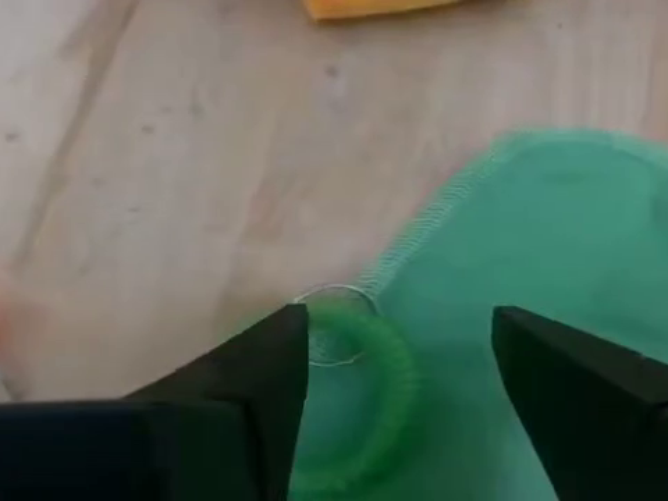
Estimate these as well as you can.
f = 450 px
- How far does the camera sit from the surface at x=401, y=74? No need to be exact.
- 133 millimetres
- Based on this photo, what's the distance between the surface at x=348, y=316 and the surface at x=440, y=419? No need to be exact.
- 35 millimetres
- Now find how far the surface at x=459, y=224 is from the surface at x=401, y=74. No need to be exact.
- 46 millimetres
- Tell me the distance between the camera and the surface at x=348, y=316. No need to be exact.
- 122 millimetres
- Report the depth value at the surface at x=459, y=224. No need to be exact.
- 129 millimetres
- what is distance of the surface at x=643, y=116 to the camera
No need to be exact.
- 132 millimetres
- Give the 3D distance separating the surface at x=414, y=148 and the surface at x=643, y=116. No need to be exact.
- 69 millimetres
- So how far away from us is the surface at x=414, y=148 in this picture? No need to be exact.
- 132 millimetres
